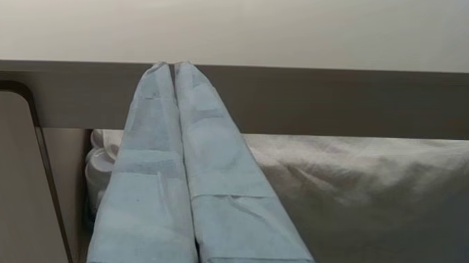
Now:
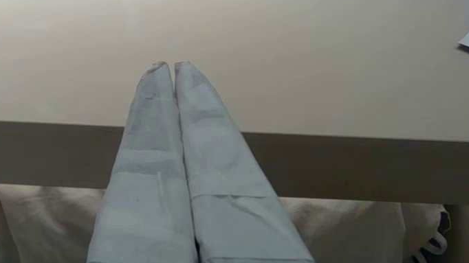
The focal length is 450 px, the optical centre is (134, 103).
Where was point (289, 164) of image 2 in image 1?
out of view
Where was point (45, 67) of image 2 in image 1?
[243, 24]
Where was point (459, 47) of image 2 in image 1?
out of view
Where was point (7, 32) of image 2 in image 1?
out of view
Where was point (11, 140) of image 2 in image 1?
[227, 84]
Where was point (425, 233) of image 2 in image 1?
out of view
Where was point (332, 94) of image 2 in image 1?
out of view
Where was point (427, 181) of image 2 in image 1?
out of view
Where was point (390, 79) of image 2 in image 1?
out of view
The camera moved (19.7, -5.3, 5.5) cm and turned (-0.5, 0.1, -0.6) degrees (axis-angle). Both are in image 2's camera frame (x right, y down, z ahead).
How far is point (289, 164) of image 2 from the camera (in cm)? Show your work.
Same point in image 1: out of view, so can't triangulate
Estimated depth ≈ 38.6 cm
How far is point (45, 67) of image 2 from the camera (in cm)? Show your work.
Same point in image 1: (243, 24)
Lens distortion: small
Corrected for the turn = (243, 24) rotated by (0.5, -0.1, 0.6) degrees = (243, 21)
Shift in x = 243 - 45 = 198 px
Pixels from centre = 243 - 134 = 109 px
Depth = (focal length × move right - pixels from centre × move ahead) / shift = (450 × 19.7 - 109 × 5.5) / 198 = (8865 - 599.5) / 198 = 8265.5 / 198 = 41.7 cm
